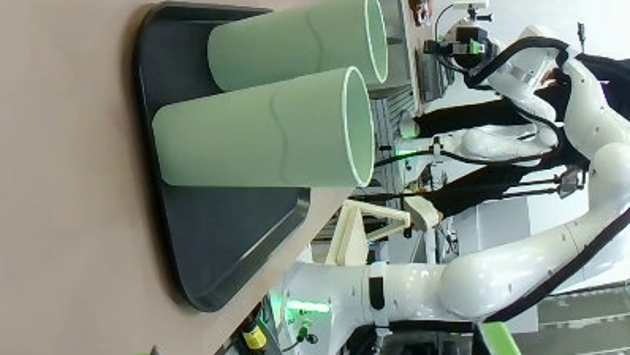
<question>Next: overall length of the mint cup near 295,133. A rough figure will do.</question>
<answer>It measures roughly 0.16 meters.</answer>
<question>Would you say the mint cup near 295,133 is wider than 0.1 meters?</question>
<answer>no</answer>
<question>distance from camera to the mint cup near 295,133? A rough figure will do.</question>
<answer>Approximately 0.37 meters.</answer>
